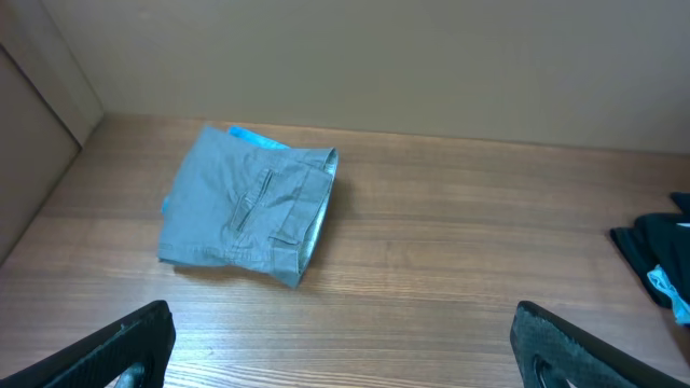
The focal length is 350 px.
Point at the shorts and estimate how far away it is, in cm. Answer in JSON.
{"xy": [243, 210], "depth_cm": 56.3}
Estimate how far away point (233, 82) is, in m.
0.701
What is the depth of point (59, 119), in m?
0.660
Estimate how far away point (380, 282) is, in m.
0.578
